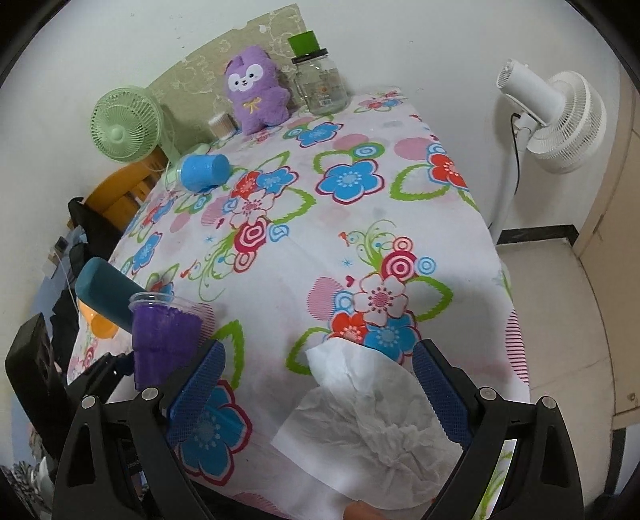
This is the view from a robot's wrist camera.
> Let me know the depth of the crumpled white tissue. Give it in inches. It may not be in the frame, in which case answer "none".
4.8
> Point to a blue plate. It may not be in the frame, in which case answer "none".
none
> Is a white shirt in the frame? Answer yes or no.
no
